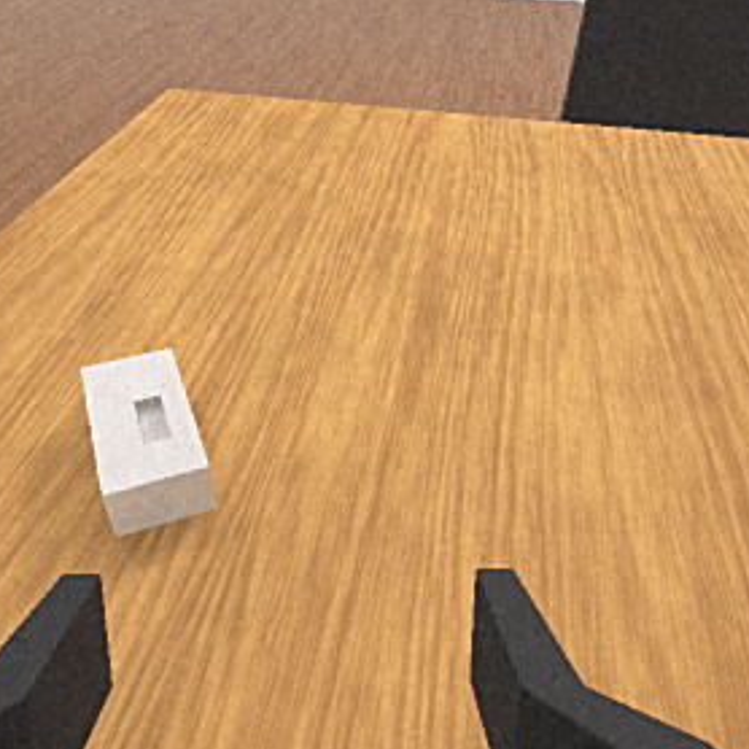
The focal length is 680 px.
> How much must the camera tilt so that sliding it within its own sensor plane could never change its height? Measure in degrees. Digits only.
49
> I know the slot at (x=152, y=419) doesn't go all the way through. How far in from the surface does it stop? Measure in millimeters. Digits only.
6
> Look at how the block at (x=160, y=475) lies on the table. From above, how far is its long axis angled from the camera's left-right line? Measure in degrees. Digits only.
67
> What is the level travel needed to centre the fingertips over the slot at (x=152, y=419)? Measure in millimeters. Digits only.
170
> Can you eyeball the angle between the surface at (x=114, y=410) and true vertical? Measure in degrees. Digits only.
90
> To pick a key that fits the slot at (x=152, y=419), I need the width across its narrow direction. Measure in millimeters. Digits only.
12
